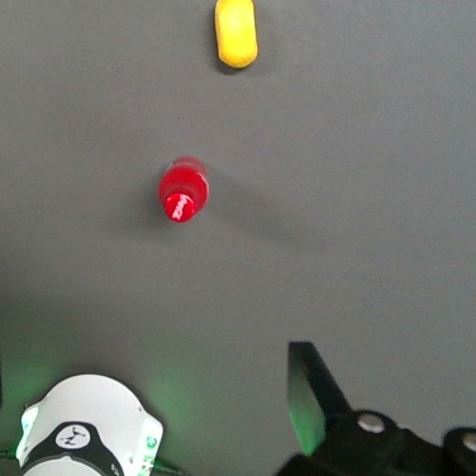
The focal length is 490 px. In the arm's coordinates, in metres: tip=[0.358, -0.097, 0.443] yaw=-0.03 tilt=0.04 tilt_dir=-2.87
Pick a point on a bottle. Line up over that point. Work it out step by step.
Bottle: at (184, 182)
Where the gripper would land: (173, 201)
Offset right in the picture ≈ 0.009 m
Offset up in the picture ≈ 0.010 m
Picture right, in the arm's axes = (cos(yaw), sin(yaw)) = (cos(-0.03), sin(-0.03)) = (1.000, -0.030)
Picture up, in the arm's axes = (-sin(yaw), cos(yaw)) = (0.030, 1.000)
Move = offset right × picture right + offset up × picture up = 0.009 × (1.000, -0.030) + 0.010 × (0.030, 1.000) = (0.009, 0.010) m
Target = tip + move = (0.358, -0.097) + (0.009, 0.010) = (0.367, -0.087) m
Length of the move = √(0.009² + 0.010²) = 0.013 m
Already lined up (within 0.02 m)? 0.013 < 0.02, so yes
